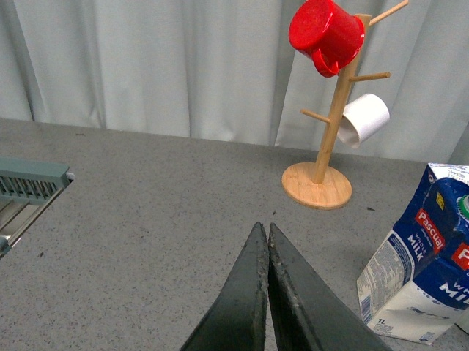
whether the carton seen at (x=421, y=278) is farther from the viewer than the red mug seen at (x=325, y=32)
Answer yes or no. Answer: No
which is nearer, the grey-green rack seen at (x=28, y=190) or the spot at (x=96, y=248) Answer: The spot at (x=96, y=248)
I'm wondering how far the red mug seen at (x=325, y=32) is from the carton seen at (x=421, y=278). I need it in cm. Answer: ~27.8cm
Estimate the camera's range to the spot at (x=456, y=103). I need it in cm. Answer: ~57.6cm
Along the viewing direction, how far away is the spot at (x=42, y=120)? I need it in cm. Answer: ~70.8cm
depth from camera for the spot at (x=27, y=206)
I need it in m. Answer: ~0.552m
